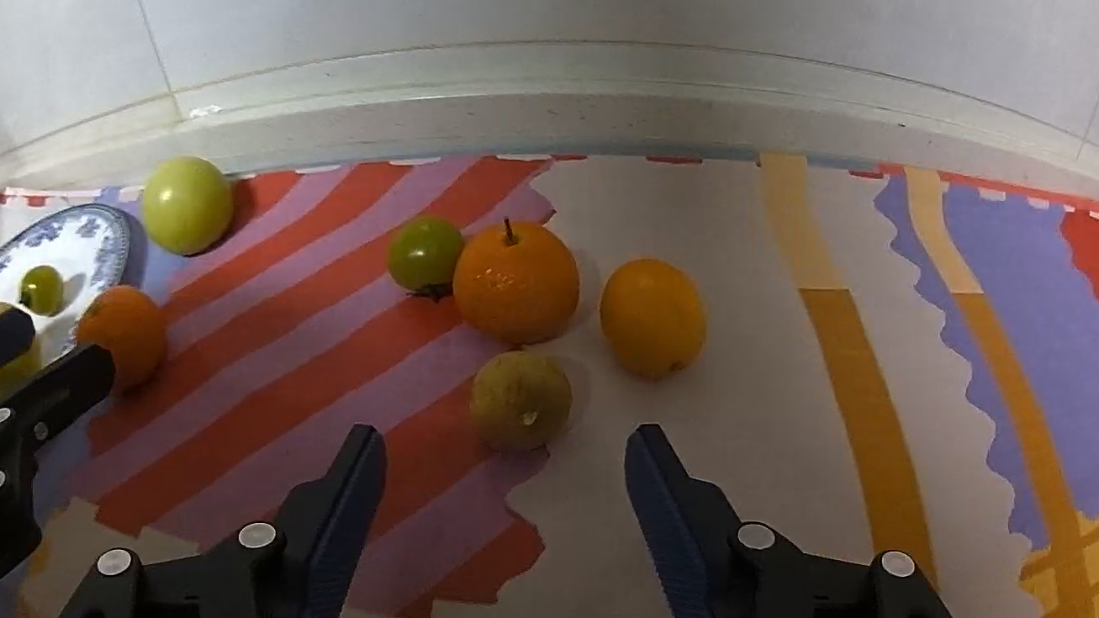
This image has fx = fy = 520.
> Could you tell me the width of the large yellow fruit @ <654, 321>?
0.031m
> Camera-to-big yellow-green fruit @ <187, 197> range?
0.203m
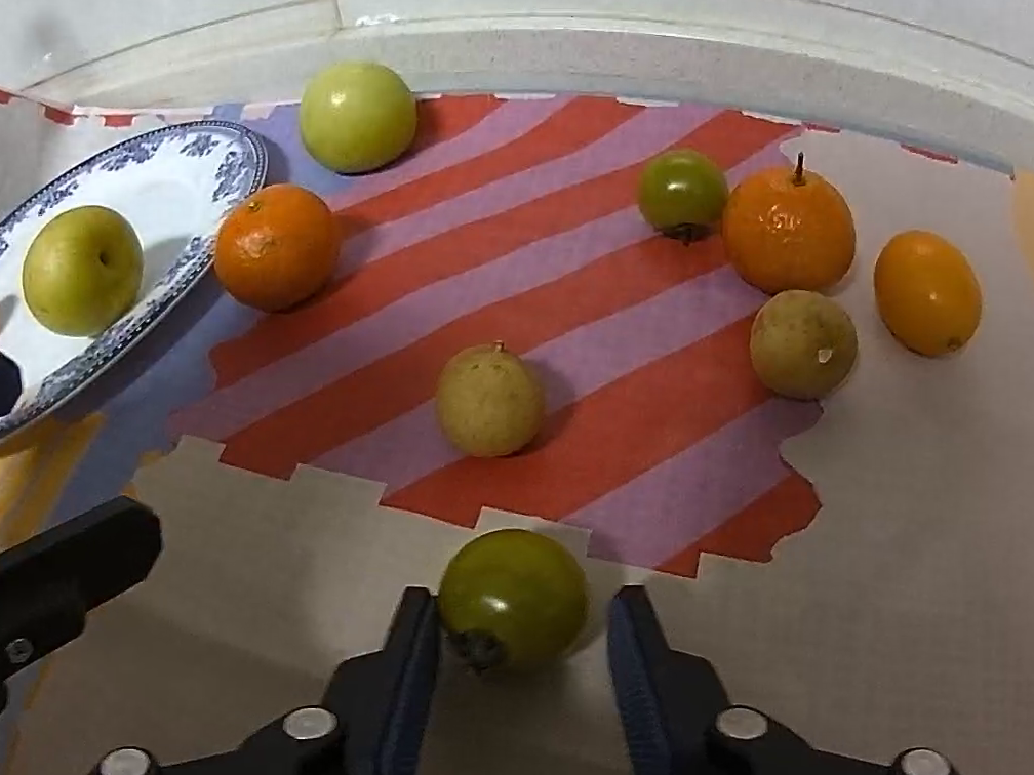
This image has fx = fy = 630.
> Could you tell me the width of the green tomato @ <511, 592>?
0.028m
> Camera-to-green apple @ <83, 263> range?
0.169m
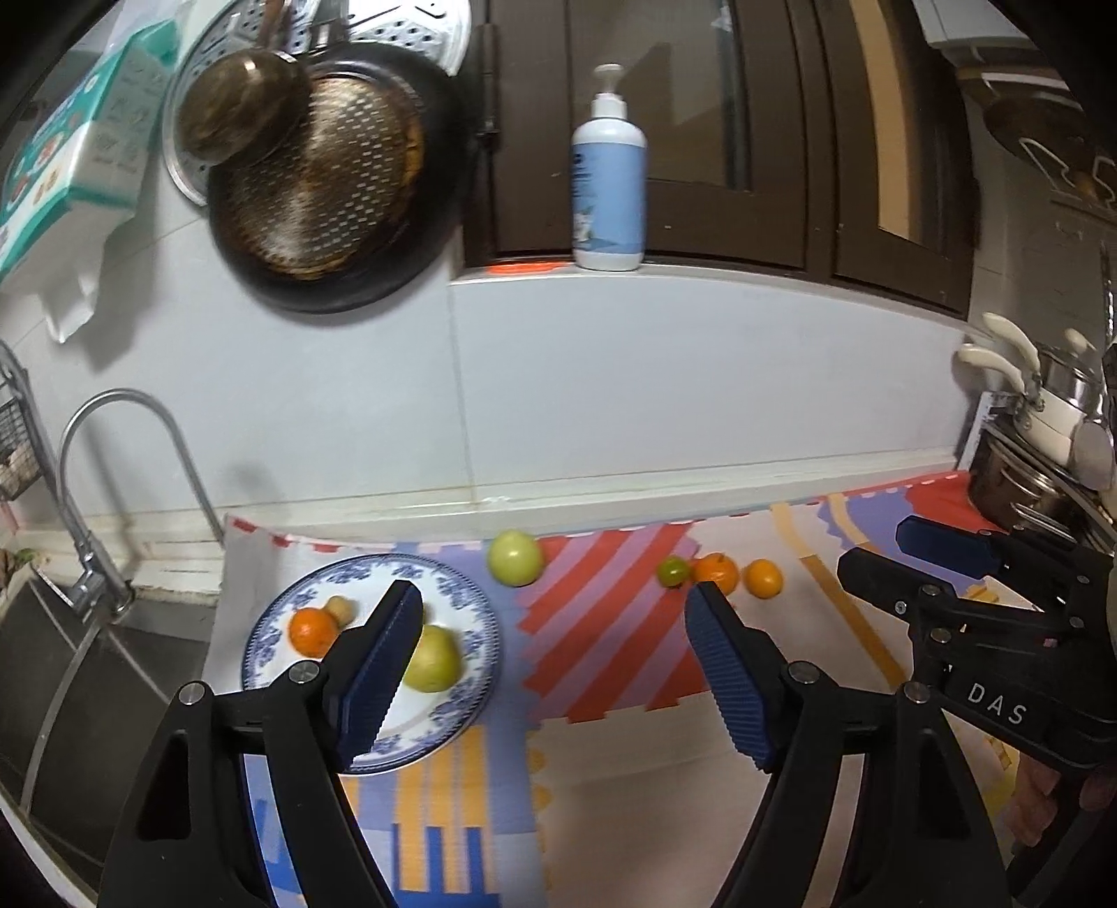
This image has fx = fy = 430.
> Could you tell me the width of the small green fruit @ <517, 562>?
0.048m
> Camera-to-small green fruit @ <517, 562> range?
0.349m
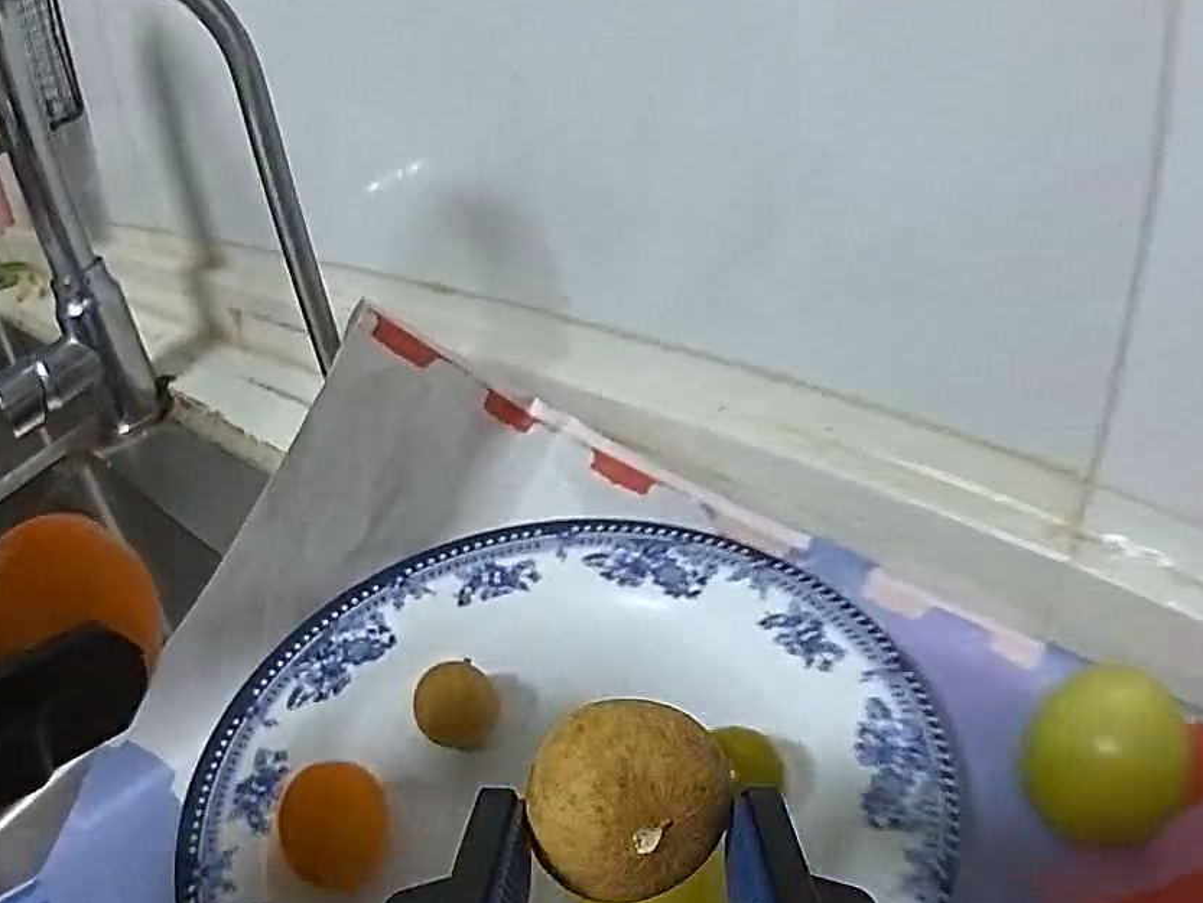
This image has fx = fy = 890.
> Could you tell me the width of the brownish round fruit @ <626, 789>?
0.026m
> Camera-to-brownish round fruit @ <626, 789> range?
0.108m
